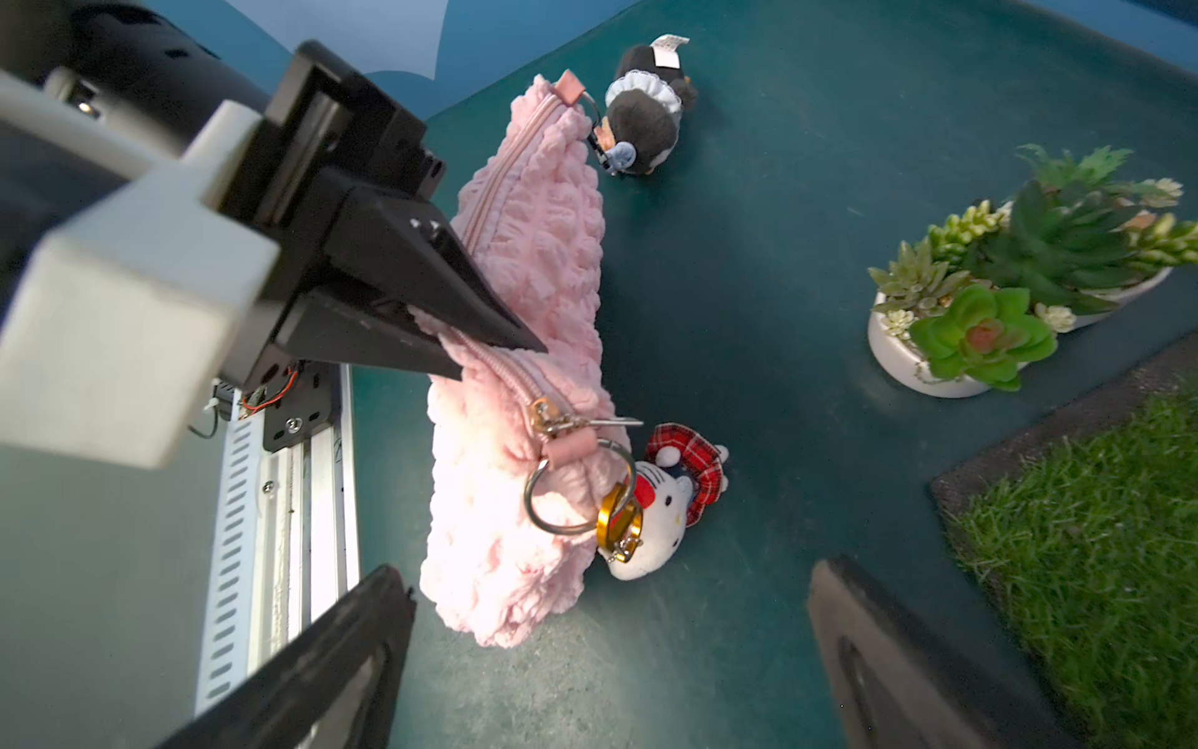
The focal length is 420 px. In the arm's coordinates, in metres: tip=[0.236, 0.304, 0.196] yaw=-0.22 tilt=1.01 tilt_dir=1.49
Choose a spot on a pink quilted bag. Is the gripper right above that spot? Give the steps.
Pink quilted bag: at (532, 271)
Going straight down, the gripper lands at: (668, 613)
Offset right in the image ≈ -0.046 m
Offset up in the image ≈ 0.136 m
Image right, in the arm's axes = (cos(yaw), sin(yaw)) = (cos(-0.22), sin(-0.22)) = (0.976, -0.218)
Image up, in the arm's axes = (-sin(yaw), cos(yaw)) = (0.218, 0.976)
Move = offset right * image right + offset up * image up = -0.046 * (0.976, -0.218) + 0.136 * (0.218, 0.976) = (-0.015, 0.143) m
Target = tip + move = (0.236, 0.304) + (-0.015, 0.143) = (0.221, 0.447) m
Distance to move = sqrt((-0.015)^2 + 0.143^2) = 0.144 m
Lined up (within 0.02 m)? 0.144 >= 0.02, so no
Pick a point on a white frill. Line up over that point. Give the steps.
White frill: at (644, 87)
Going straight down, the gripper lands at: (668, 613)
Offset right in the image ≈ 0.015 m, ignoring height (the point only appears left of the landing spot because of the viewpoint)
Offset up in the image ≈ 0.386 m
Image right, in the arm's axes = (cos(yaw), sin(yaw)) = (cos(-0.22), sin(-0.22)) = (0.976, -0.218)
Image up, in the arm's axes = (-sin(yaw), cos(yaw)) = (0.218, 0.976)
Move = offset right * image right + offset up * image up = 0.015 * (0.976, -0.218) + 0.386 * (0.218, 0.976) = (0.099, 0.373) m
Target = tip + move = (0.236, 0.304) + (0.099, 0.373) = (0.335, 0.677) m
Distance to move = sqrt(0.099^2 + 0.373^2) = 0.386 m
Lined up before moving (within 0.02 m)? 0.386 >= 0.02, so no
